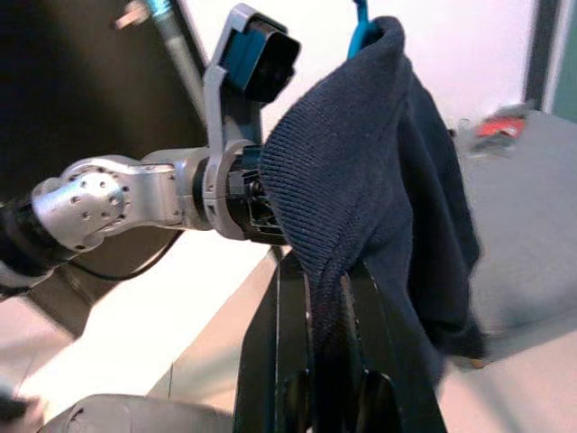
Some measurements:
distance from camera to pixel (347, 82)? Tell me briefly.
Pixel (347, 82) appears at a camera distance of 96 mm.
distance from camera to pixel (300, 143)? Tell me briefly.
Pixel (300, 143) appears at a camera distance of 86 mm.
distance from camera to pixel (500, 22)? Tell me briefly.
Pixel (500, 22) appears at a camera distance of 867 mm.
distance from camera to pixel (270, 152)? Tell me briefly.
Pixel (270, 152) appears at a camera distance of 85 mm.
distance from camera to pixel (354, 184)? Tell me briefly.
Pixel (354, 184) appears at a camera distance of 93 mm.
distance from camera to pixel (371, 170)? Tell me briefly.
Pixel (371, 170) appears at a camera distance of 100 mm.
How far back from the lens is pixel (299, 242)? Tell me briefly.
From the viewpoint of this photo, pixel (299, 242) is 81 mm away.
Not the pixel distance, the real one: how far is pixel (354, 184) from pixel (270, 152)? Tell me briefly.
The straight-line distance between pixel (354, 184) and pixel (270, 152) is 24 mm.
